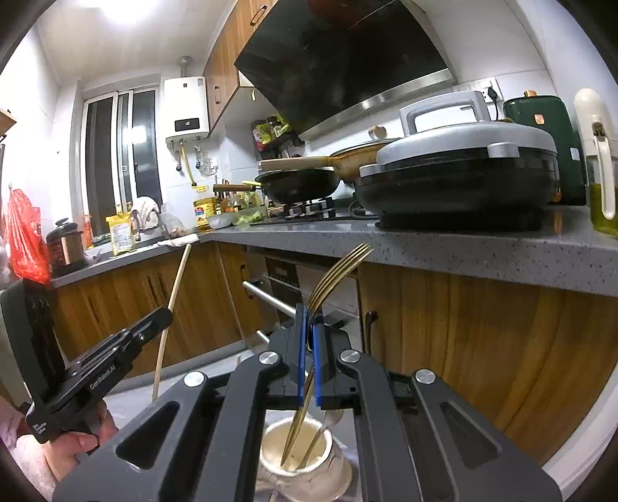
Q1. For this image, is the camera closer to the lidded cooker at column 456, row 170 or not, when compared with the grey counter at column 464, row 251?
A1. Yes

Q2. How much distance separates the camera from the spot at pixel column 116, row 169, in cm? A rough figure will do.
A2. 137 centimeters

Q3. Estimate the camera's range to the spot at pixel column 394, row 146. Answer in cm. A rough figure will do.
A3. 26 centimeters

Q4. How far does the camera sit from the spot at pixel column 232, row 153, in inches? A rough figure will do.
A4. 61 inches

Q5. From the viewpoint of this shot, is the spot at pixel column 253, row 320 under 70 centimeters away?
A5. No

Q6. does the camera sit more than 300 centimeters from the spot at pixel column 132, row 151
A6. No

